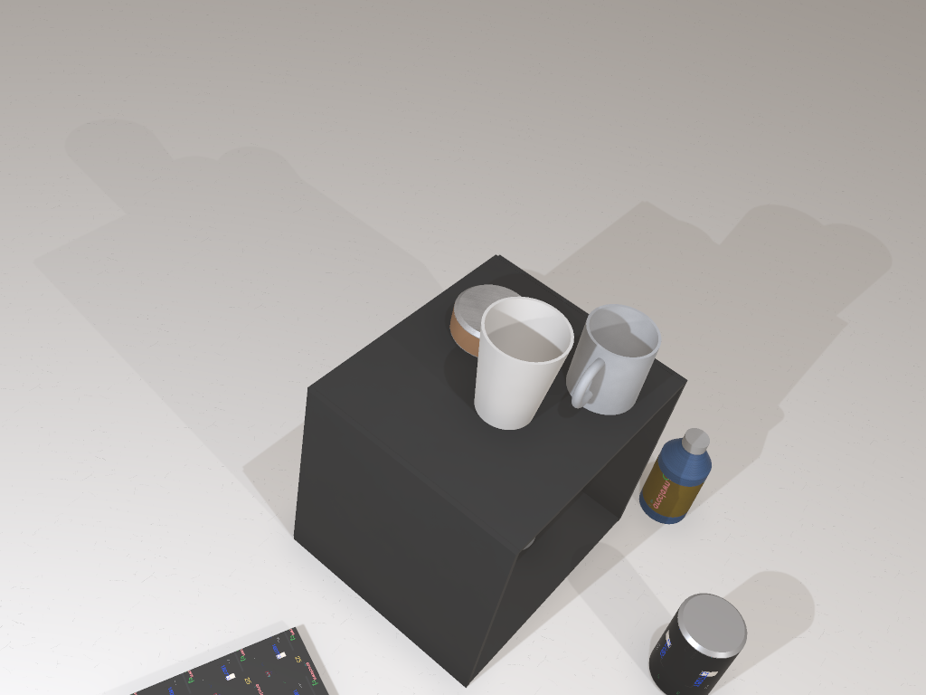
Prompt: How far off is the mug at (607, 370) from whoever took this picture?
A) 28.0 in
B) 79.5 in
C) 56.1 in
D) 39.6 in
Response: D

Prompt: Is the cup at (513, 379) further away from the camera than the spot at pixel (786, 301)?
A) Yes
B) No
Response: B

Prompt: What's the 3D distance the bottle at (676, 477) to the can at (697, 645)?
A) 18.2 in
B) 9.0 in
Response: B

